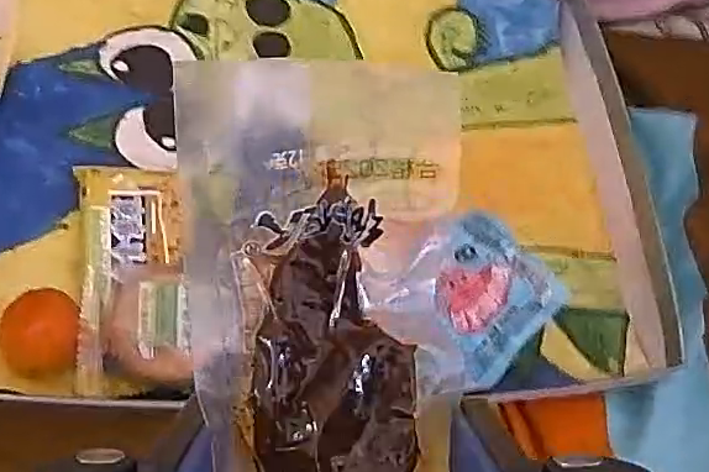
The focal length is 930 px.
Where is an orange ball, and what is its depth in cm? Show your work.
Position in the image: (37, 328)
Edges: (38, 288), (38, 377)
Apparent size = 377 - 288 = 89 px
Real size ≈ 3.6 cm
Depth = focal length × real size / apparent size = 930 × 3.6 / 89 = 37.6 cm
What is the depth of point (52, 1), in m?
0.454
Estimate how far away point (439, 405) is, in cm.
14.6
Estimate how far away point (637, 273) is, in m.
0.468
